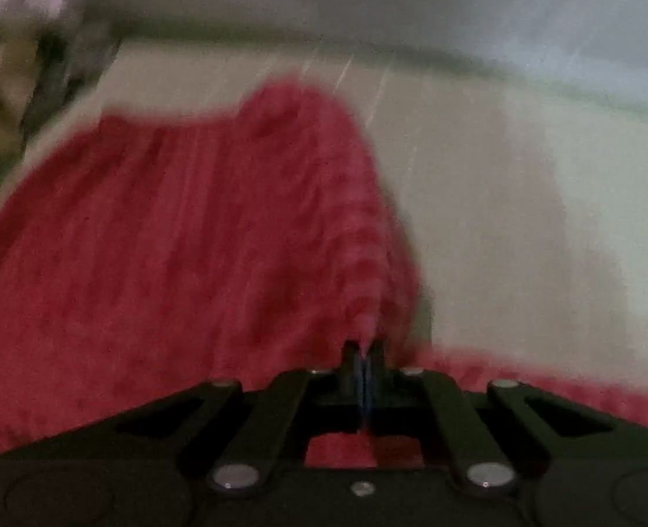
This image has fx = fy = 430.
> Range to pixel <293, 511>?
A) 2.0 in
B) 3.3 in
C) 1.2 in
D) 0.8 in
A
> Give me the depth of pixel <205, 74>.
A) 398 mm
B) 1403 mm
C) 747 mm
A
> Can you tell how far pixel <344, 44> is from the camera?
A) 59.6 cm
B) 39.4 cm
B
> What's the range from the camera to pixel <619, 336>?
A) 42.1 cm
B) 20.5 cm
B
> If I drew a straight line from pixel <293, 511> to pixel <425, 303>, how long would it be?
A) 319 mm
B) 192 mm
B
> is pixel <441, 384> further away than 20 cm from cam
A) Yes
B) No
B
